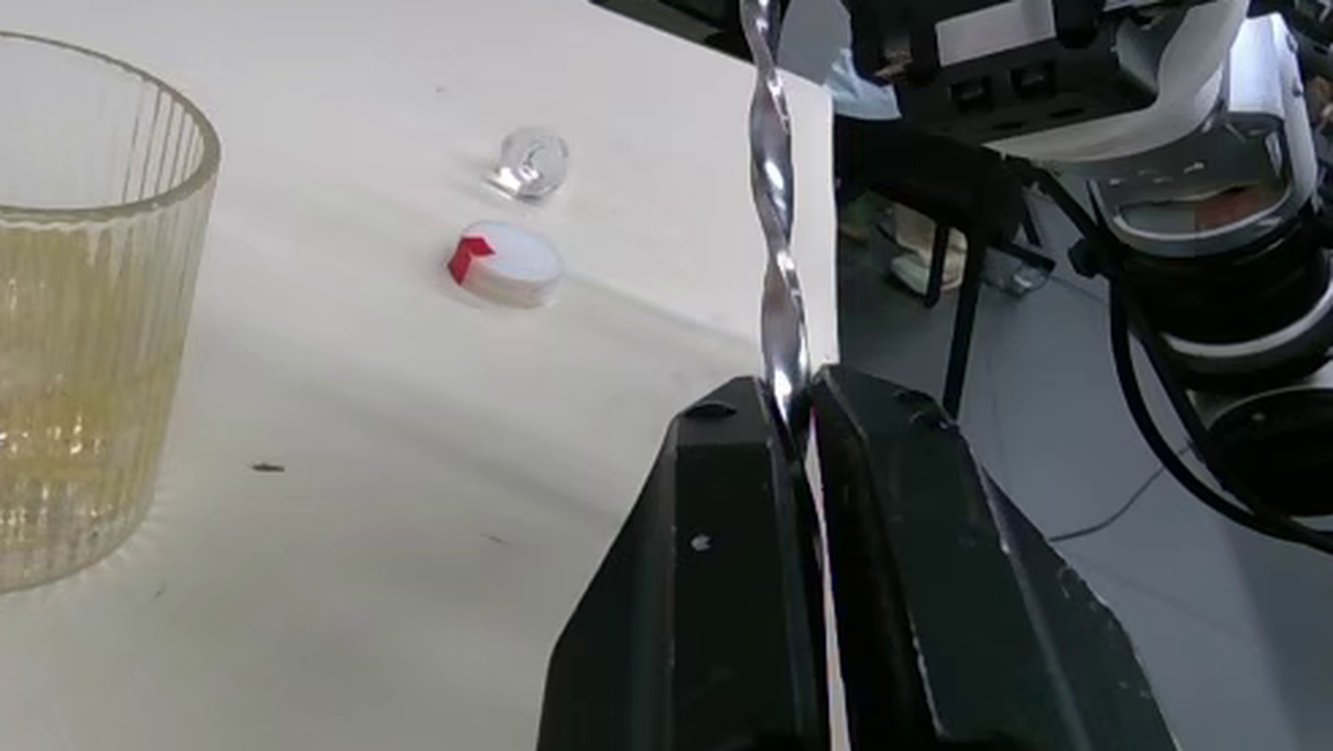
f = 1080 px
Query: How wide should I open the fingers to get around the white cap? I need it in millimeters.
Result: Roughly 39 mm.
